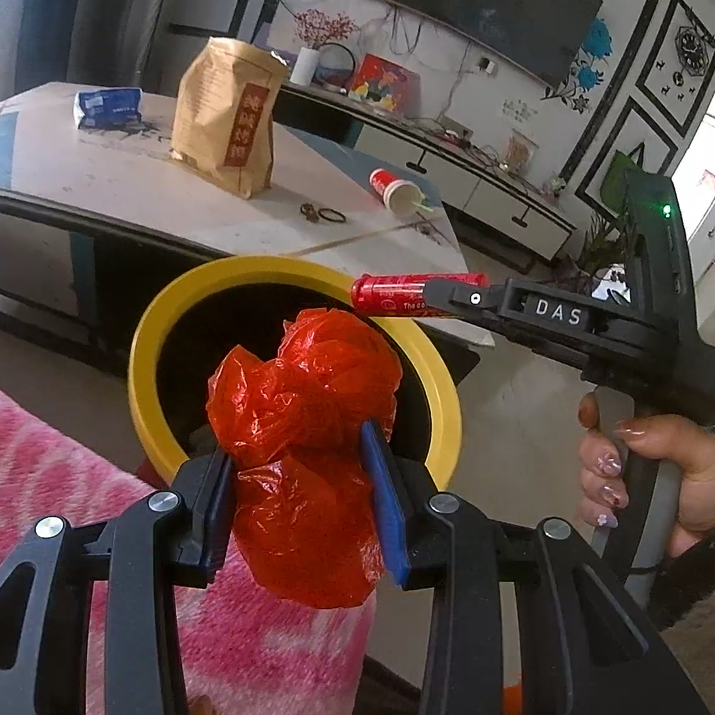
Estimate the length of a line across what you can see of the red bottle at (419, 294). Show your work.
True span ~ 2.8 cm
Edges: (419, 274), (420, 317)
Span in the image = sqrt((420 - 419)**2 + (317 - 274)**2) = 43 px
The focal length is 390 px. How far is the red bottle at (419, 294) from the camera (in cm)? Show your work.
Distance from the camera = focal length * true span / span in the image = 390 * 2.8 / 43 = 25.4 cm
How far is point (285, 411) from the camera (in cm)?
9.8
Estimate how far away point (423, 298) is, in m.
0.225
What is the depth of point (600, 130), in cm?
153.6
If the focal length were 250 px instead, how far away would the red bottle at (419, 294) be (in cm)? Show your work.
Distance from the camera = focal length * true span / span in the image = 250 * 2.8 / 43 = 16.3 cm
